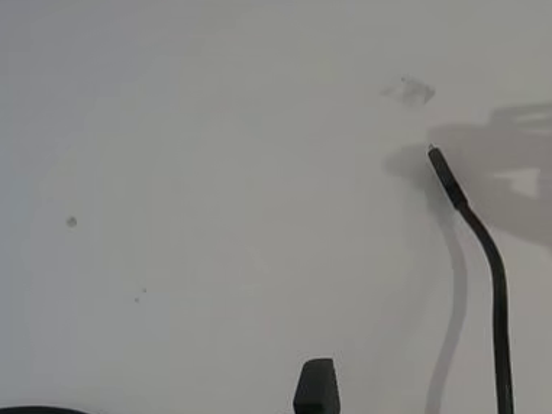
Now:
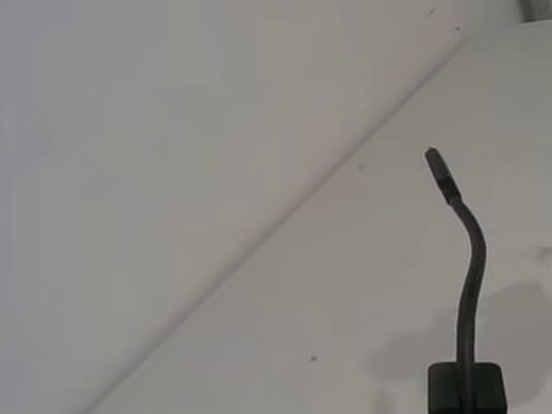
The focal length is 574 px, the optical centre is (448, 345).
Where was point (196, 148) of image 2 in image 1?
out of view
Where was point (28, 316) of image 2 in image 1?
out of view
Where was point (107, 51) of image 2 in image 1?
out of view
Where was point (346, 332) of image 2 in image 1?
[123, 185]
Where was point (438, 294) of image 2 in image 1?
[260, 138]
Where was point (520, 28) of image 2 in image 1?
out of view
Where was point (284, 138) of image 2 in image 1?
out of view
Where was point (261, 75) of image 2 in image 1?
out of view
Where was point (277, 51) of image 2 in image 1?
out of view
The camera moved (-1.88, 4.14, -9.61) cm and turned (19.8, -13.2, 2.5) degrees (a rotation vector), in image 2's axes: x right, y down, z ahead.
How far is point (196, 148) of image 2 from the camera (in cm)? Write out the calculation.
Same point in image 1: out of view, so can't triangulate
Depth by eye ≈ 48.5 cm
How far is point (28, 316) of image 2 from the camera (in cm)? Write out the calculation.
Same point in image 1: out of view, so can't triangulate
Depth by eye ≈ 40.9 cm
